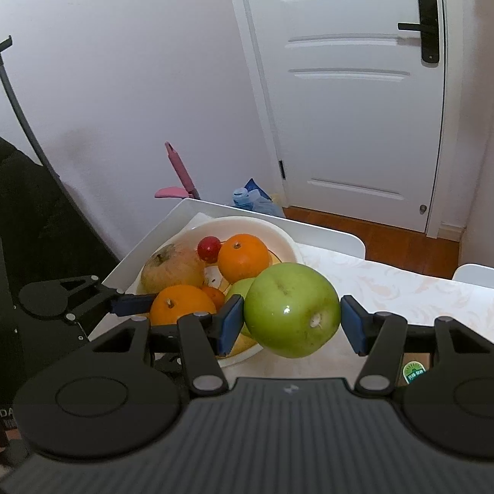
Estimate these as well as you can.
The true width of the green apple at <291, 305> is 0.045 m.
The distance from the camera to the green apple at <291, 305> is 0.119 m.
The 3D distance between the green apple at <291, 305> and the small red tomato at <209, 247> comes to 0.236 m.
